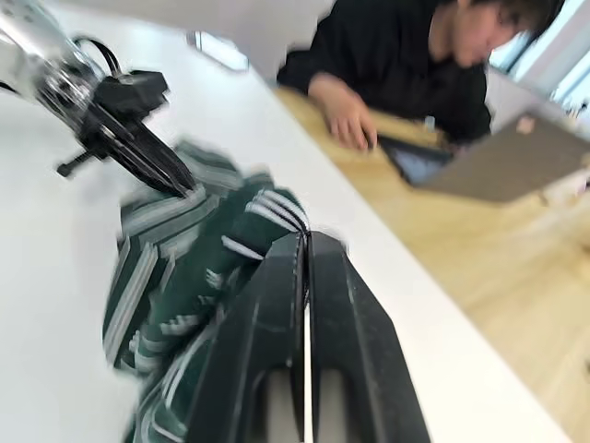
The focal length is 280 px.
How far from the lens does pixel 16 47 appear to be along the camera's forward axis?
204 millimetres

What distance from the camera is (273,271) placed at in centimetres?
7.2

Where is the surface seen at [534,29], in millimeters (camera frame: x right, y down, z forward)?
(491, -424, 566)

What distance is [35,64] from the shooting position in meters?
0.22

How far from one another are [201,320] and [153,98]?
213 mm

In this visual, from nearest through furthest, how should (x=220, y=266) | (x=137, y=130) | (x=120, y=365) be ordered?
(x=220, y=266) → (x=120, y=365) → (x=137, y=130)

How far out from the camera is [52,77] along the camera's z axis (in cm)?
22.3

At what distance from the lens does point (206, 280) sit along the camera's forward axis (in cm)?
13.2

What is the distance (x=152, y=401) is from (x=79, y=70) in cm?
26.5

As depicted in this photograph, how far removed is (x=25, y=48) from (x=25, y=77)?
2.1cm

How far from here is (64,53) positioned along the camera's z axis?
0.23m

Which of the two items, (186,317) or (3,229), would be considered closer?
(186,317)

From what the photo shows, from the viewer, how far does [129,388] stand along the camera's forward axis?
193 millimetres

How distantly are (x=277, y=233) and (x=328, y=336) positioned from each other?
57mm

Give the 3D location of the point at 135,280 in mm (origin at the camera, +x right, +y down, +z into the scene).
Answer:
(-121, 34, 208)

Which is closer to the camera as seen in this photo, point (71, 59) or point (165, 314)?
point (165, 314)

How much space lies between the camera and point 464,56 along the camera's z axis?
684 mm

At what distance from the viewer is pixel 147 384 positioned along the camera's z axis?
0.17 meters

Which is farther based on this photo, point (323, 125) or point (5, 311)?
point (323, 125)

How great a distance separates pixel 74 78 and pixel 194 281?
225mm

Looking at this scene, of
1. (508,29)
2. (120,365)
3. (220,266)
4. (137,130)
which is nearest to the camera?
(220,266)

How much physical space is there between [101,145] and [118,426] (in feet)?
0.72

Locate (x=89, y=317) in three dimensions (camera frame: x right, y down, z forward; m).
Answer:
(-0.157, 0.063, 0.212)
